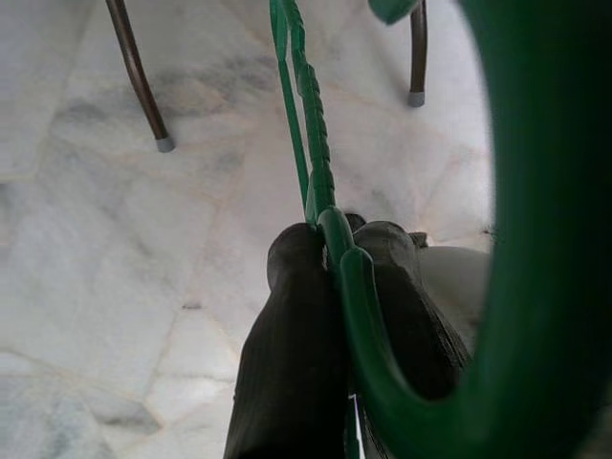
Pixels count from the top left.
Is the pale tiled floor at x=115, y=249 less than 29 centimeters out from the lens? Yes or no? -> No
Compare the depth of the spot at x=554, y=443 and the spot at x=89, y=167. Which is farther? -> The spot at x=89, y=167
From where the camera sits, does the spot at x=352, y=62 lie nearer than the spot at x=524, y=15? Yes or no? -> No
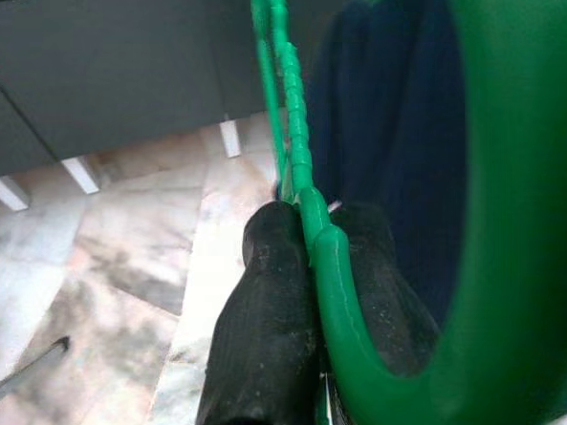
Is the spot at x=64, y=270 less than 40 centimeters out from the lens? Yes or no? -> No
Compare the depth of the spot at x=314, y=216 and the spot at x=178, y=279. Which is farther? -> The spot at x=178, y=279
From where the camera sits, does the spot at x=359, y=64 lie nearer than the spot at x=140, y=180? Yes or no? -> Yes
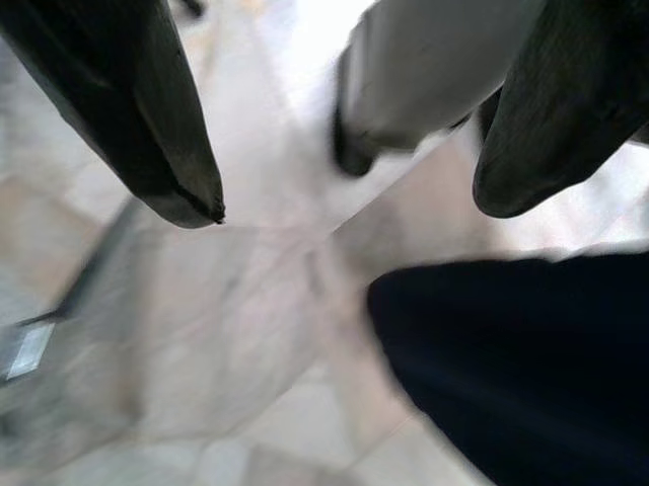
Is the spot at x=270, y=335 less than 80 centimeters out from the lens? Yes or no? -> Yes
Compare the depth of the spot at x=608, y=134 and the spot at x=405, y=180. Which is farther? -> The spot at x=405, y=180
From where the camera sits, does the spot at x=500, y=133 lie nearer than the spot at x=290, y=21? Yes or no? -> Yes
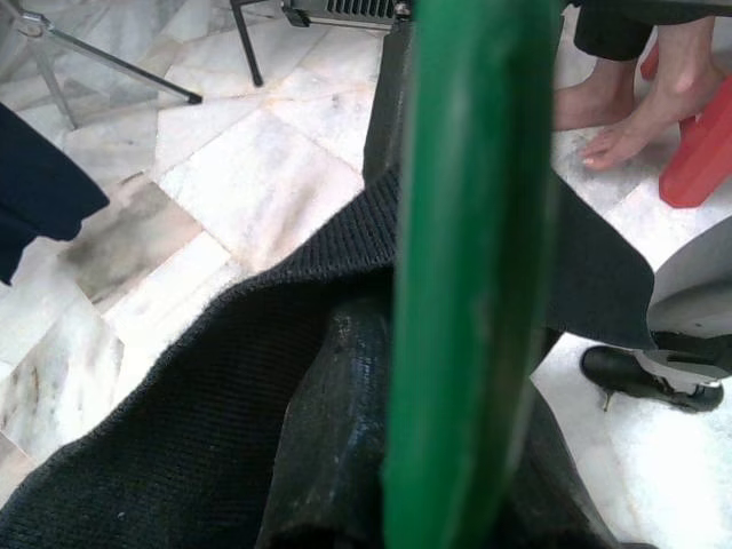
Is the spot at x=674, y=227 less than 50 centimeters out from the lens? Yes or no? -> No
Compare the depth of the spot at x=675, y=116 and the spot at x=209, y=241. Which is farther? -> The spot at x=209, y=241
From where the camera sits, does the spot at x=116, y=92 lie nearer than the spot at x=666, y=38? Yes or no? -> No
